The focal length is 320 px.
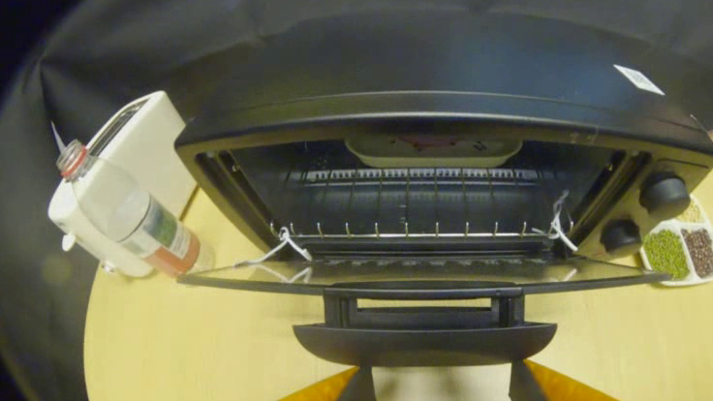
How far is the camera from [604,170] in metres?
0.148

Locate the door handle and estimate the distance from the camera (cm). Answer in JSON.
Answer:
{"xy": [423, 340], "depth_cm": 10.3}

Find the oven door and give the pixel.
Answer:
(423, 274)

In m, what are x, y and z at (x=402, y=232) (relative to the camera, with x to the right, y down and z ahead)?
(0.041, 0.033, 0.277)

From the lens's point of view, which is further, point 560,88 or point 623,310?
point 623,310

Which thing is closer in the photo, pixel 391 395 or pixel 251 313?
pixel 391 395

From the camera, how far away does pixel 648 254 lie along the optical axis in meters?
0.212

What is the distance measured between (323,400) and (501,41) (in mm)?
273

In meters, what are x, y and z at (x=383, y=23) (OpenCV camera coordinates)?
(0.012, -0.187, 0.245)

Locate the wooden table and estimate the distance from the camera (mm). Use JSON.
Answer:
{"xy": [201, 363], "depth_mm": 248}

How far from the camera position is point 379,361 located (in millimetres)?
111

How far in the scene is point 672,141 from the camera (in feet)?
0.321

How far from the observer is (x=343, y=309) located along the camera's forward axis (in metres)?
0.122

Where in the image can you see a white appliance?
(128,143)

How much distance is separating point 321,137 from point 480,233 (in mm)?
184

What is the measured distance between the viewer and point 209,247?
33.1cm

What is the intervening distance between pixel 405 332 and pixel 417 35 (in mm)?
227

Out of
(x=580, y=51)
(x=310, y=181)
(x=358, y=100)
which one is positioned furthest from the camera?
(x=310, y=181)

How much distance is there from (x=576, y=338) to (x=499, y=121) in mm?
228

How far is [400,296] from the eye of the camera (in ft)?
0.377

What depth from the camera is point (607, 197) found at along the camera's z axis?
0.508ft

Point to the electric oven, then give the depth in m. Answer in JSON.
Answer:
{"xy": [444, 121], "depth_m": 0.128}
